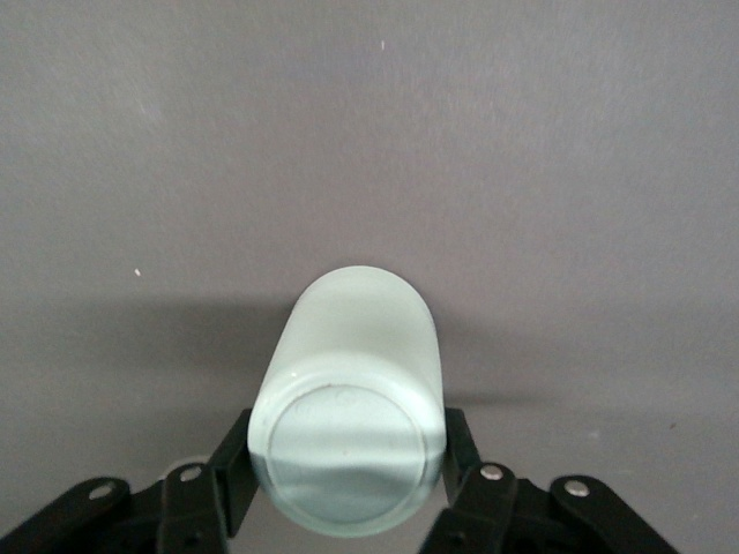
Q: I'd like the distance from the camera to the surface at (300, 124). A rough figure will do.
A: 19 cm
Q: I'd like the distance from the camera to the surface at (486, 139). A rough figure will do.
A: 19 cm
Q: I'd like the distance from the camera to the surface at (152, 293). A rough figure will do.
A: 20 cm
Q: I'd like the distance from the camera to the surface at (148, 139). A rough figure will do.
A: 19 cm
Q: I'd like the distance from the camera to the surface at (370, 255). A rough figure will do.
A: 20 cm
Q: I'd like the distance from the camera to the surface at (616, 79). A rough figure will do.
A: 19 cm
